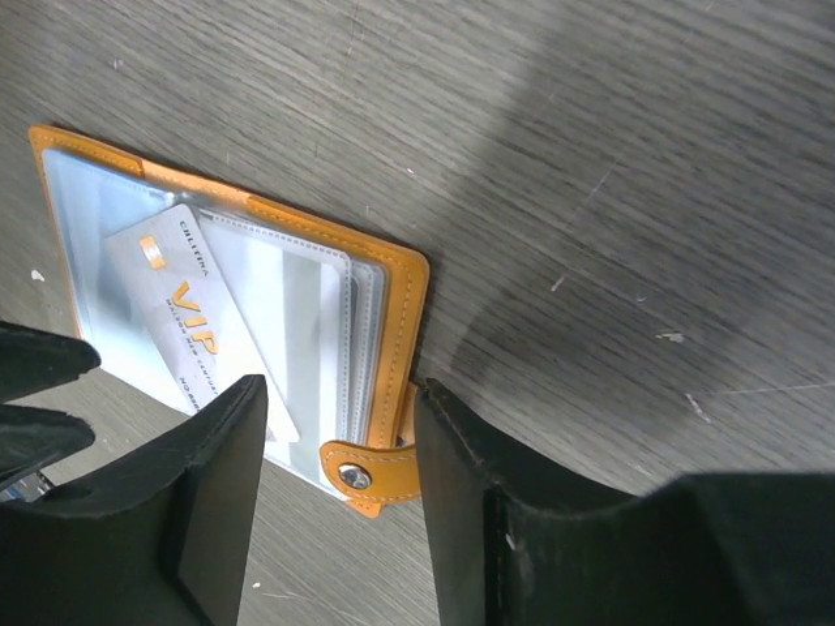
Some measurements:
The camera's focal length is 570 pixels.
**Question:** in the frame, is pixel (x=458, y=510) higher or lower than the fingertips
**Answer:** lower

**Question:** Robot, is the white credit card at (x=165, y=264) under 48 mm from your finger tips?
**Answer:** nope

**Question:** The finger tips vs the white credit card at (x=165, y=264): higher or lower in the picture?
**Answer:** lower

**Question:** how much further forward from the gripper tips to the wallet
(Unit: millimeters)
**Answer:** 22 mm

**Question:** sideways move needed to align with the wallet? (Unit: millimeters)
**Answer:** left 3 mm

